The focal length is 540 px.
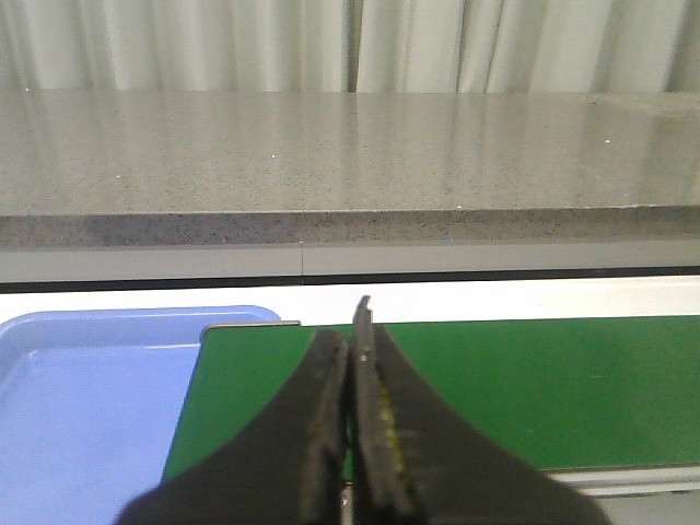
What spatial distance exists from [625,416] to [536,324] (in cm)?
10.1

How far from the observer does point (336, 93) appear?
43.66 inches

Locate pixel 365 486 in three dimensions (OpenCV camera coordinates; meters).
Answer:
(0.002, 0.031, 0.069)

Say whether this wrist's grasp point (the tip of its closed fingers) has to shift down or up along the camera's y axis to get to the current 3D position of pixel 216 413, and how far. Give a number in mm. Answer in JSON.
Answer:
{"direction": "down", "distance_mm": 77}

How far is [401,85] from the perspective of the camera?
1.143 meters

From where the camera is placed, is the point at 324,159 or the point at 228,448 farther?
the point at 324,159

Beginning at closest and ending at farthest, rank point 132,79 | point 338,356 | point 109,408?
point 338,356 < point 109,408 < point 132,79

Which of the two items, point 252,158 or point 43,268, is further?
point 252,158

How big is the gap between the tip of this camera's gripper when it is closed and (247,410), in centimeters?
25.3

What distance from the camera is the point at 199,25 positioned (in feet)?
3.483

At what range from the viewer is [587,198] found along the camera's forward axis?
621 mm

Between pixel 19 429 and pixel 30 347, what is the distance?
0.312 feet

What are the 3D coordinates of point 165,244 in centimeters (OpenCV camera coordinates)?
(-19.5, 0.4, 57.1)

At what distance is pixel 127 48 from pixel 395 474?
46.27 inches

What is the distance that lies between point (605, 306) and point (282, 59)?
2.584 feet

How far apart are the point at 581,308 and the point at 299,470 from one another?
58.8 centimetres

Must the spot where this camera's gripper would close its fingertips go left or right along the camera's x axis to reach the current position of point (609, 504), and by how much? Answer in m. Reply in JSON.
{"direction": "right", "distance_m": 0.157}

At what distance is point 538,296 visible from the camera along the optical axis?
1.987 ft

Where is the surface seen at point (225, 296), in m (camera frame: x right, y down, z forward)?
(-0.134, 0.060, 0.580)

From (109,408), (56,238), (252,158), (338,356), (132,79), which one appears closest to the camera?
(338,356)

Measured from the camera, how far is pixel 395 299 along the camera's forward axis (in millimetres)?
590

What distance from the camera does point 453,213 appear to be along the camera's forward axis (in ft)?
1.910

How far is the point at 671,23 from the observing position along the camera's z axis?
1.133 meters

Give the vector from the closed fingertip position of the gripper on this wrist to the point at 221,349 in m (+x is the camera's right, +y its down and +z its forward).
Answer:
(-0.094, 0.047, 0.280)

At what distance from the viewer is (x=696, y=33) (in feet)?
3.767

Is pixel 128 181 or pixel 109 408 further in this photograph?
pixel 128 181

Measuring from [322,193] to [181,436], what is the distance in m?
0.345
